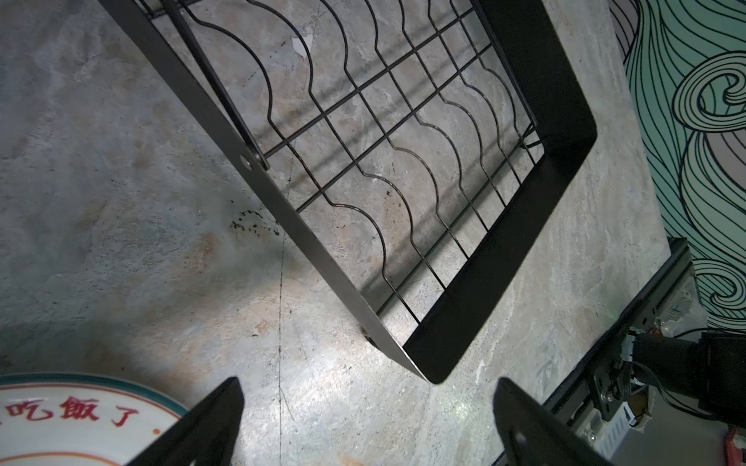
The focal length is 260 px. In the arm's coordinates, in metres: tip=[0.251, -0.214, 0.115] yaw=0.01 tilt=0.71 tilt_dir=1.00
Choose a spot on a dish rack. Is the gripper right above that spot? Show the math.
Dish rack: at (439, 89)
Where the gripper would land: (307, 327)
Error right in the picture ~ 0.114 m
Error up in the picture ~ 0.192 m
Picture right, in the arm's axes = (cos(yaw), sin(yaw)) = (cos(0.01), sin(0.01)) = (1.000, 0.010)
Picture up, in the arm's axes = (-sin(yaw), cos(yaw)) = (-0.010, 1.000)
Move = error right * picture right + error up * picture up = 0.114 * (1.000, 0.010) + 0.192 * (-0.010, 1.000) = (0.112, 0.193) m
New position = tip + move = (0.251, -0.214) + (0.112, 0.193) = (0.363, -0.021) m
Distance to move = sqrt(0.112**2 + 0.193**2) = 0.223 m
Lined up (within 0.02 m)? 0.223 >= 0.02, so no
